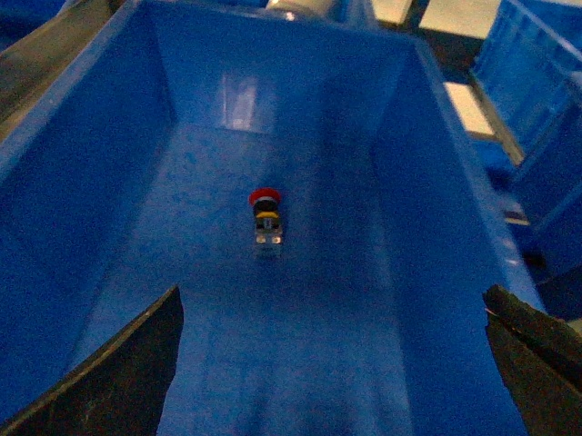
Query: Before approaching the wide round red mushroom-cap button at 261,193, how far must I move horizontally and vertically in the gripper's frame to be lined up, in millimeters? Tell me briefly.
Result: It's 51 mm left and 121 mm down.
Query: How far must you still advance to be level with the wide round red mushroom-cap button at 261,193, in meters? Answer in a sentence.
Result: Along the gripper's pointing direction, the wide round red mushroom-cap button at 261,193 lies ahead of the fingertips by 0.330 m.
